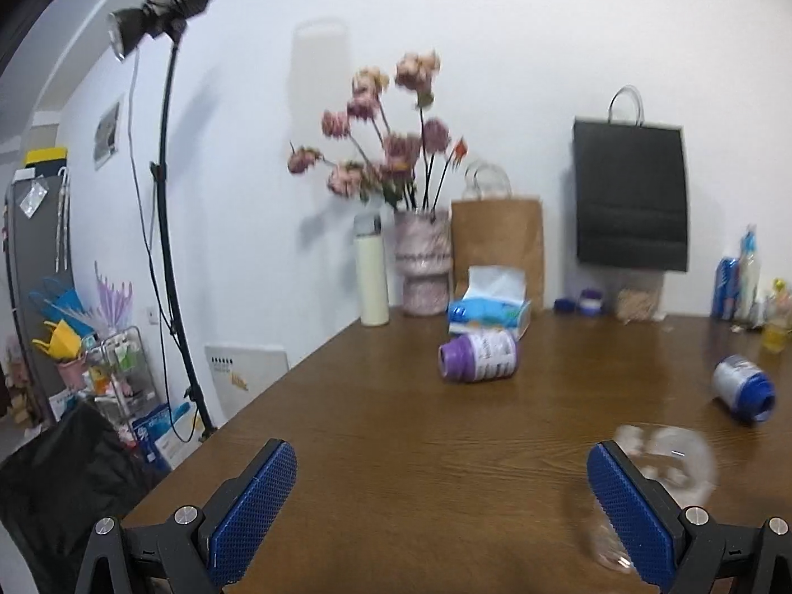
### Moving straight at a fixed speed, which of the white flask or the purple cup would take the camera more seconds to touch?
The white flask

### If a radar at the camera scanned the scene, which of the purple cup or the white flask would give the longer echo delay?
The white flask

